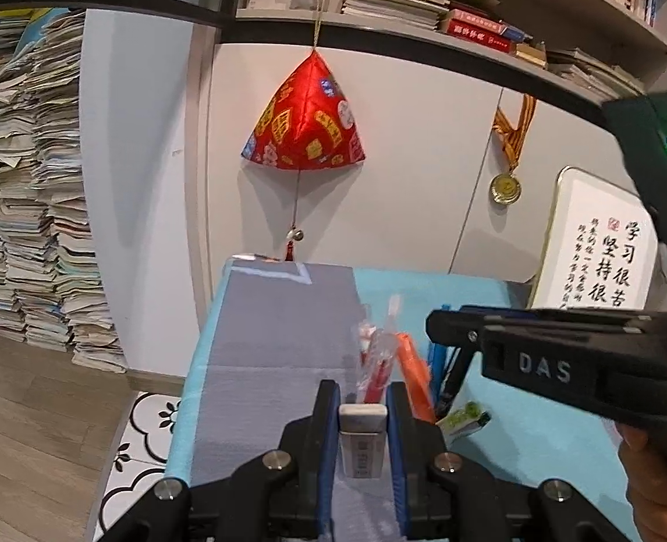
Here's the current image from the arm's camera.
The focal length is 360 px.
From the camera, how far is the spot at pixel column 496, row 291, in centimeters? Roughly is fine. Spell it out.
fifty centimetres
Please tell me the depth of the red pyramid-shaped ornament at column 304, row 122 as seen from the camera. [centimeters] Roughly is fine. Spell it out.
forty-five centimetres
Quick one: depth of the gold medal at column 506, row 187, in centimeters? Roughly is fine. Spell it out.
sixty-four centimetres
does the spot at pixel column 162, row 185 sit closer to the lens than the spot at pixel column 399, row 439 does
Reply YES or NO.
NO
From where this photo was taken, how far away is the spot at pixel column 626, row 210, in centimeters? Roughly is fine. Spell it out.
thirty-seven centimetres
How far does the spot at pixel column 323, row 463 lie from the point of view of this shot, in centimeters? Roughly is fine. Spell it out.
eight centimetres
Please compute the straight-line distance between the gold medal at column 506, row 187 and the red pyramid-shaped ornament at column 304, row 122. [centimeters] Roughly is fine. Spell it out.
forty-three centimetres
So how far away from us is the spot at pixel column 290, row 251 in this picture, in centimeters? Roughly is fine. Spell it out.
sixty centimetres
